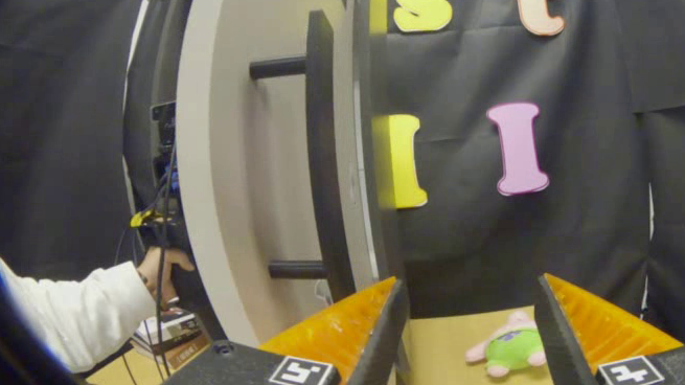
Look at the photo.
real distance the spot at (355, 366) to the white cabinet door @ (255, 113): 120 millimeters.
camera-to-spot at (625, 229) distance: 799 millimeters.
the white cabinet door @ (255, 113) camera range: 147 millimeters.
